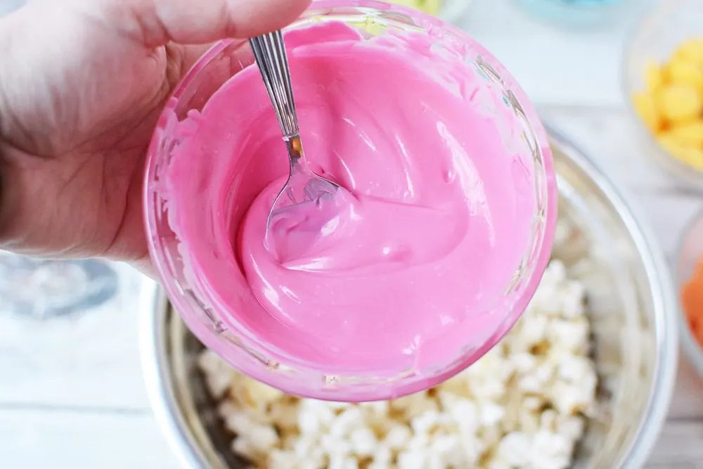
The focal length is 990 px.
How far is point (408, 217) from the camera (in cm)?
32.5
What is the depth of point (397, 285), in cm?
31.9
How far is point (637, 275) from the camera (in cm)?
39.9
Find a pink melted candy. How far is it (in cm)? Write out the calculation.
Position in the image: (390, 219)
Edges: (168, 202), (533, 207)
Size in the image = √((533 - 168)² + (207 - 202)²) = 365 px
Physical size ≈ 12.0 cm
Distance = focal length × physical size / size in the image = 990 × 12.0 / 365 = 32.5 cm
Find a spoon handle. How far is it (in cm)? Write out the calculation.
Position in the image: (277, 80)
Edges: (266, 34), (294, 139)
Size in the image = √((294 - 266)² + (139 - 34)²) = 109 px
Physical size ≈ 3.3 cm
Distance = focal length × physical size / size in the image = 990 × 3.3 / 109 = 30.0 cm
